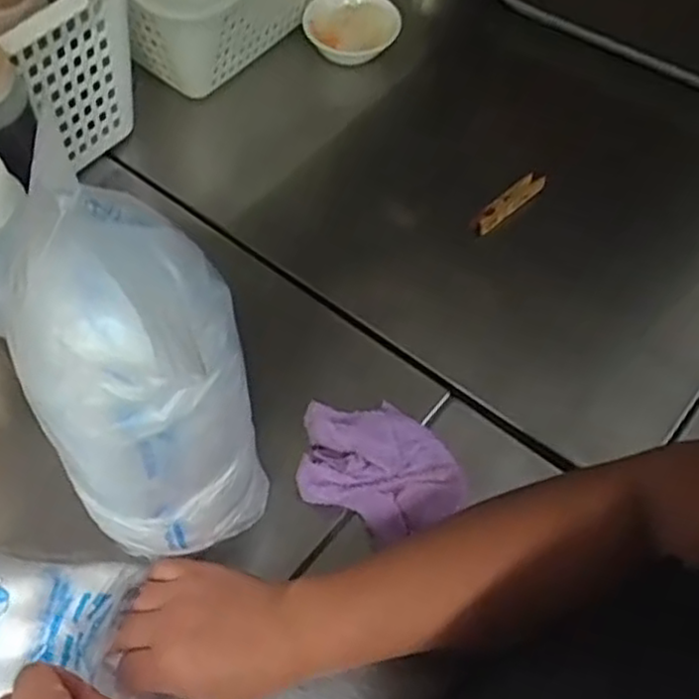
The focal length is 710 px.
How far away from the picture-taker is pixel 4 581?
1.308 ft

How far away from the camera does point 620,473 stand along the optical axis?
36.0cm

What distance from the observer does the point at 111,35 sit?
1.781 feet

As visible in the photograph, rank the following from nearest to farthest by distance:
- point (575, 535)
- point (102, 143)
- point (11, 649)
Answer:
point (575, 535)
point (11, 649)
point (102, 143)

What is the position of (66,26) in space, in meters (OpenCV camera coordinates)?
(-0.196, -0.219, 0.501)

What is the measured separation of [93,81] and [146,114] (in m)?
0.127

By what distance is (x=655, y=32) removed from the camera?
3.459 ft

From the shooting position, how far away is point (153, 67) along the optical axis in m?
0.652

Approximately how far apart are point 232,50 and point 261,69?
0.087 metres

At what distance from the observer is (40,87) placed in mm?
516

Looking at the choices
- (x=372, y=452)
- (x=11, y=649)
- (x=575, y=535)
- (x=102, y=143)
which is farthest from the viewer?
(x=102, y=143)

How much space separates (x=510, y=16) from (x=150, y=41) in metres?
0.345

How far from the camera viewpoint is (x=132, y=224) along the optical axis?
251 mm

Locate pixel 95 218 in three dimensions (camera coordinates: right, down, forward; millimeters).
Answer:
(-87, -44, 242)

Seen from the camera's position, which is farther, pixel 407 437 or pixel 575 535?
pixel 407 437

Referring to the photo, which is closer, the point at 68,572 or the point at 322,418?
the point at 68,572

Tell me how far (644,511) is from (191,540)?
218 mm

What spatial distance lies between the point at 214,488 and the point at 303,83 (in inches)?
20.14

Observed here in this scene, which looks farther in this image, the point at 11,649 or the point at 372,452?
the point at 372,452

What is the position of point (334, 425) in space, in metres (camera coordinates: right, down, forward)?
(-0.011, 0.052, 0.477)

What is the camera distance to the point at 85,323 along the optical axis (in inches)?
9.12

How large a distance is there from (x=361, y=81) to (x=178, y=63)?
0.182 metres

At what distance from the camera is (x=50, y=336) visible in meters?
0.235
